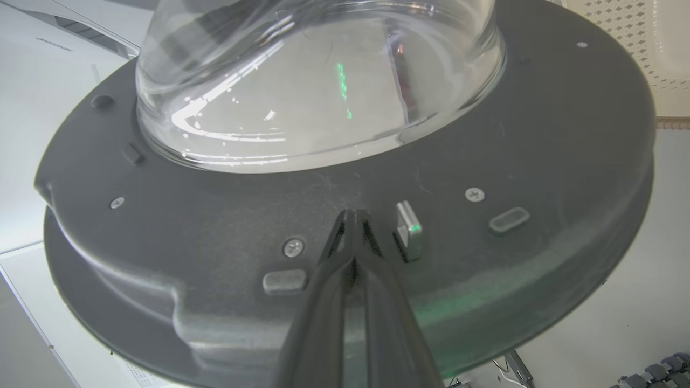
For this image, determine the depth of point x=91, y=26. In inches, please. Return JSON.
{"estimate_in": 9.3}
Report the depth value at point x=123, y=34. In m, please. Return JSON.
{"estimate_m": 0.265}
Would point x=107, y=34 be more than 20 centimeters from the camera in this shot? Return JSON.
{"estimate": true}
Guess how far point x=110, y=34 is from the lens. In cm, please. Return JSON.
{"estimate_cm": 25.6}
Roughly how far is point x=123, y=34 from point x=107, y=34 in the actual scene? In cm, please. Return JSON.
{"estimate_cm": 1.5}
